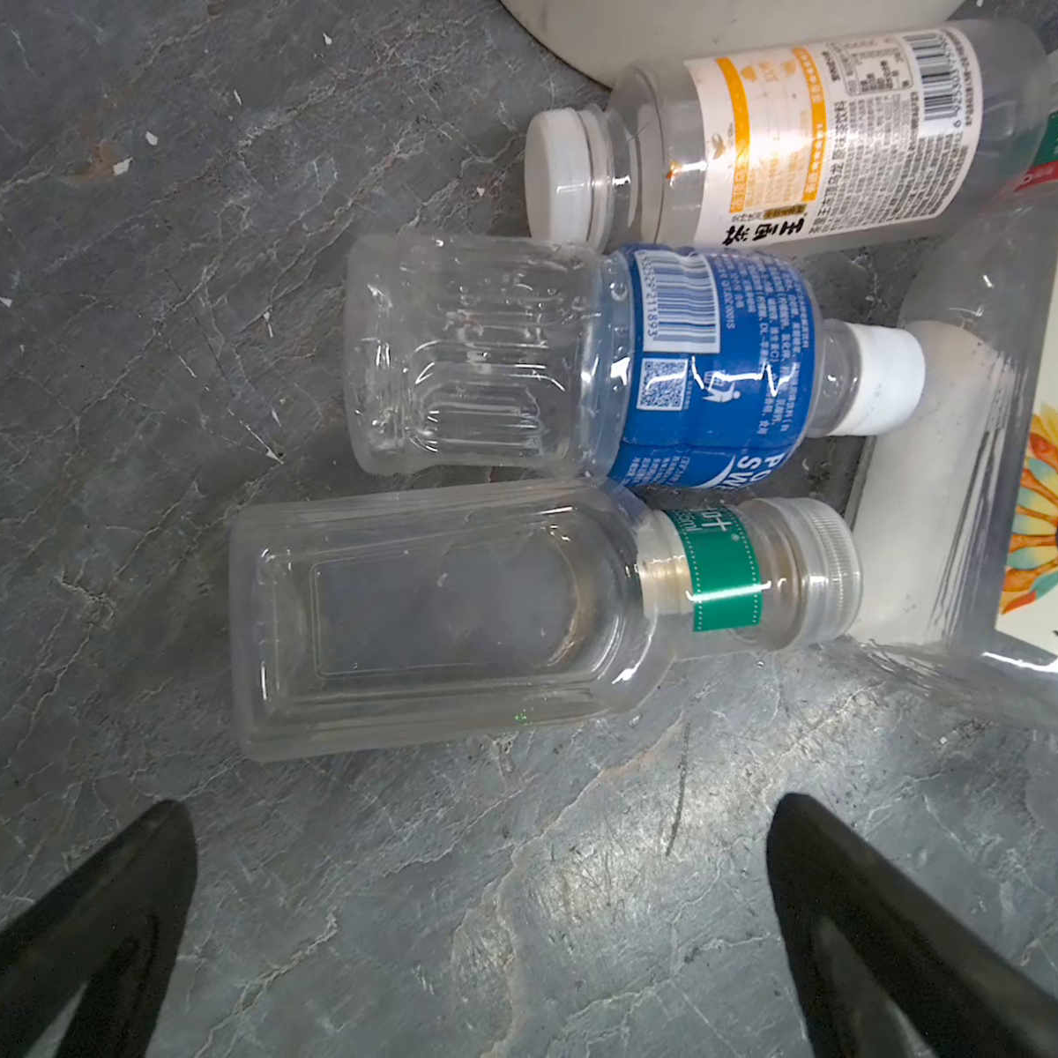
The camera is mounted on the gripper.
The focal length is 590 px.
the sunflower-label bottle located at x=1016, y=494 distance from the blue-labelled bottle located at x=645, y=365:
10 centimeters.
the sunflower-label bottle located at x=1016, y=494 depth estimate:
14 centimeters.
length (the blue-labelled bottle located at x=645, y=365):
16 centimeters.
